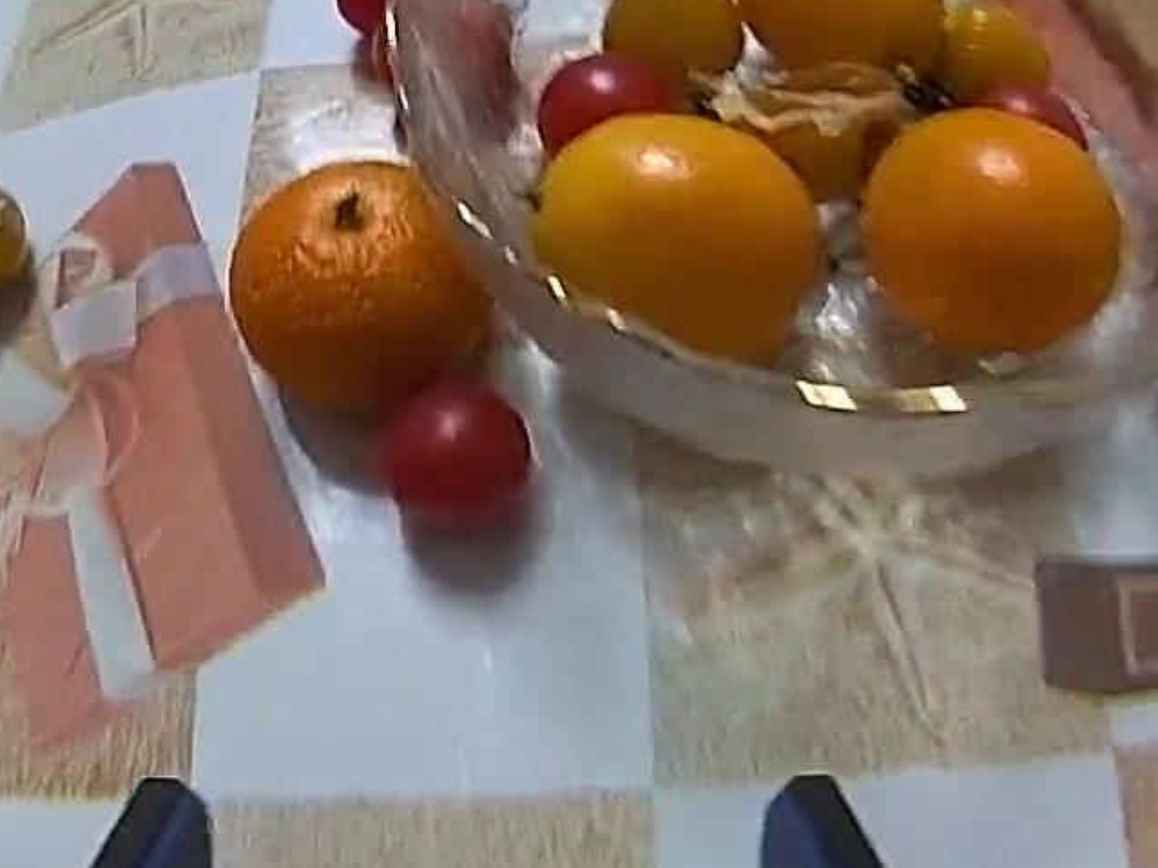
In real life, the bigger of the large orange at pixel <986, 218> and the red tomato at pixel <453, 448> is the large orange.
Relative to the large orange at pixel <986, 218>, the red tomato at pixel <453, 448> is on the left in the image.
The vertical direction in the picture that takes the red tomato at pixel <453, 448> to the large orange at pixel <986, 218> is up.
